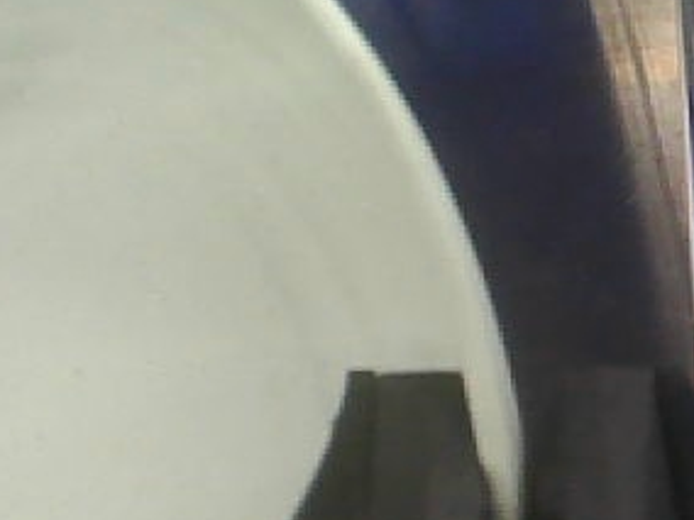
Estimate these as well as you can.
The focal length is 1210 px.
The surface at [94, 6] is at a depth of 16 cm.
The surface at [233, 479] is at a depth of 16 cm.
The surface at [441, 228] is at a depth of 12 cm.
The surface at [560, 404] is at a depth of 10 cm.
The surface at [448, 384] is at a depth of 11 cm.
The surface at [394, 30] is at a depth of 48 cm.
